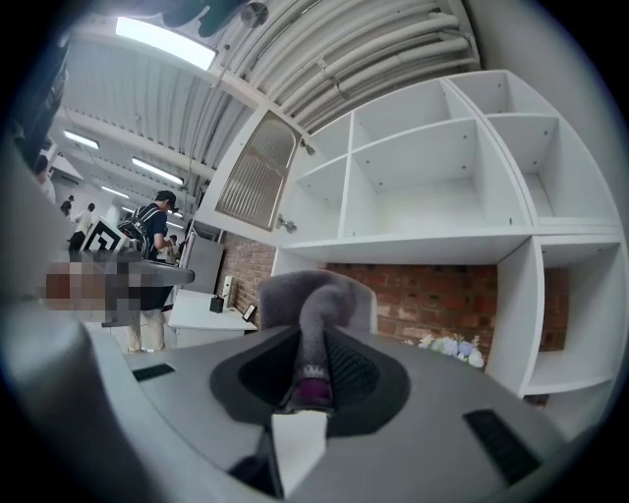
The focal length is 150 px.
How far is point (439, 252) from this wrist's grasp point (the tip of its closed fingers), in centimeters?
36.3

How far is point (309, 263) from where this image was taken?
0.69m

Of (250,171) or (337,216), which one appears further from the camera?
(337,216)

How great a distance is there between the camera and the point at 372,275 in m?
0.60

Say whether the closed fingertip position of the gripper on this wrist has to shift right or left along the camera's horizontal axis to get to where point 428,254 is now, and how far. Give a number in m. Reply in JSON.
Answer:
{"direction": "right", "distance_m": 0.297}

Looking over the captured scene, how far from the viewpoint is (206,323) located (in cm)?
79.8

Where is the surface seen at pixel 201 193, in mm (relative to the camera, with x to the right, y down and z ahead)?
(-2445, -1261, 2593)

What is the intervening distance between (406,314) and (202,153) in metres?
3.31

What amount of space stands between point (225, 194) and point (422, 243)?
1.839 feet

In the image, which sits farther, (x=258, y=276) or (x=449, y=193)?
(x=258, y=276)

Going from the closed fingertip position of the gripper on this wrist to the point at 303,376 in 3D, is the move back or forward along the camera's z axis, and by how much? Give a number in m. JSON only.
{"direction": "back", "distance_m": 0.019}

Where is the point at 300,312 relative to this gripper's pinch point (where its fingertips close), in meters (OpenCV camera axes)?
(-0.006, -0.004, 0.008)

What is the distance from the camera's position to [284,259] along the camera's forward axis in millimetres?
582

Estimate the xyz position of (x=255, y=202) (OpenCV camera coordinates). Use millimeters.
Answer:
(-219, -176, 494)

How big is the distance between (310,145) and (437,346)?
0.93 meters

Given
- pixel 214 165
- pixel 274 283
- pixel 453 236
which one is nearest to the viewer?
pixel 274 283

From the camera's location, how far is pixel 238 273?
5.227ft

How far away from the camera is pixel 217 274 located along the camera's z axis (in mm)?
2159

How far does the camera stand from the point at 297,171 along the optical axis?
636mm

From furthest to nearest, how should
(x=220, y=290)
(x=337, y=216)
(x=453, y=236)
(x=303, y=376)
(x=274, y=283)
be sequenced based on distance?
(x=220, y=290), (x=337, y=216), (x=453, y=236), (x=274, y=283), (x=303, y=376)

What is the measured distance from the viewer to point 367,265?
0.63 metres

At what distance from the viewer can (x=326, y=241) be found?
40.5 centimetres

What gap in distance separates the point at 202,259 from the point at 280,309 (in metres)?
2.42

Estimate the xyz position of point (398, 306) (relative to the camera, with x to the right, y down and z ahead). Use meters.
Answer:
(0.307, 0.203, 0.498)

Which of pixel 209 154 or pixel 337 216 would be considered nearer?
pixel 337 216

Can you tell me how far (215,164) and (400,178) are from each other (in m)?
3.08

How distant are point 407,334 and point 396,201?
1.661 ft
